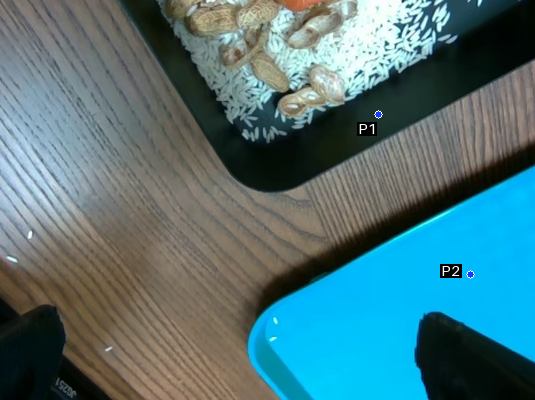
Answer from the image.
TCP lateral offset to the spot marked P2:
6 inches to the right
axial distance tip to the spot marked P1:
4 inches
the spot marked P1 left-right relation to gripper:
right
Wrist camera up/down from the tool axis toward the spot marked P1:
up
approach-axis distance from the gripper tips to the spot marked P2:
5 inches
